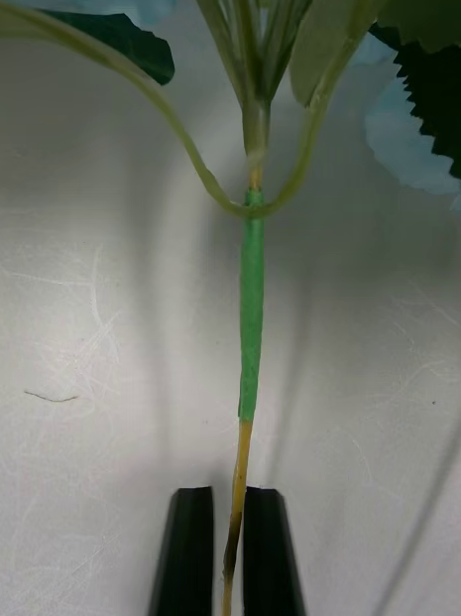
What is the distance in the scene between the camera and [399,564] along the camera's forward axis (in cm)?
12.6

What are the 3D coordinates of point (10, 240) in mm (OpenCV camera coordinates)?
(-63, -19, 110)

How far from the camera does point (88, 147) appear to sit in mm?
108

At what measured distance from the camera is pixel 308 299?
0.115 meters

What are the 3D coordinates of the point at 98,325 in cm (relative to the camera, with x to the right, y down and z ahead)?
(-3.9, 0.5, 11.4)

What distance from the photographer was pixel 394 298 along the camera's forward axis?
0.116 meters

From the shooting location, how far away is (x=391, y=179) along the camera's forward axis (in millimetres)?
112

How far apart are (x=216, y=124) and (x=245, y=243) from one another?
3.4 cm

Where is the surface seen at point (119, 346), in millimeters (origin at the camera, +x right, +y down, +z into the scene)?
(-33, 11, 115)

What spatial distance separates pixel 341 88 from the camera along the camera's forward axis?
109 millimetres

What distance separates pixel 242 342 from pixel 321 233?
3.9 centimetres

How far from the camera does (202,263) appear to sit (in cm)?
11.3

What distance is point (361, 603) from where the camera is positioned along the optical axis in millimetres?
127

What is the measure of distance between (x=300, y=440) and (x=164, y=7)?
0.130 meters

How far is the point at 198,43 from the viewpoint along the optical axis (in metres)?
0.106

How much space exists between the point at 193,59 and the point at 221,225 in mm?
46

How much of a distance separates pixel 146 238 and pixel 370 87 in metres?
0.077

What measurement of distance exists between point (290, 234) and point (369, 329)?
0.037m
